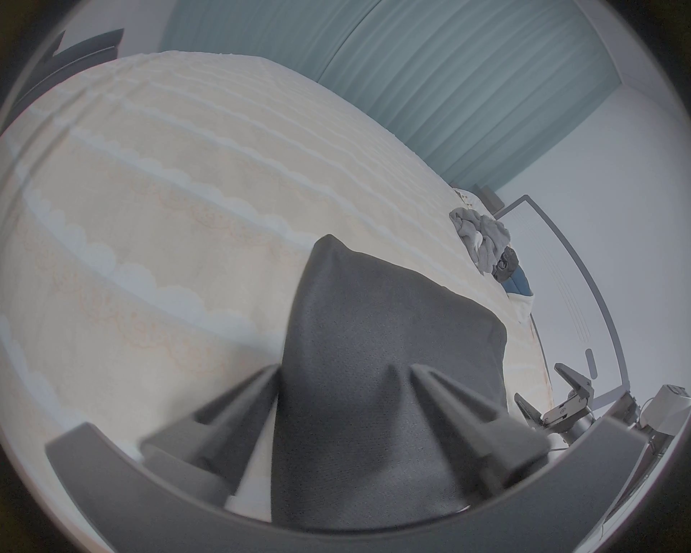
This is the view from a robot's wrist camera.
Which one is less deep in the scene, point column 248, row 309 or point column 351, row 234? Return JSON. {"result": "point column 248, row 309"}
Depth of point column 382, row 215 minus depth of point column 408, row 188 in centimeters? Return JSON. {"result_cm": -15.1}
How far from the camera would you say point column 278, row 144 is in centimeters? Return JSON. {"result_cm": 18.2}
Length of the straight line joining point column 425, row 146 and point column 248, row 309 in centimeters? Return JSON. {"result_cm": 164.8}
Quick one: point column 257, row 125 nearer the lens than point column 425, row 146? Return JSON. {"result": true}
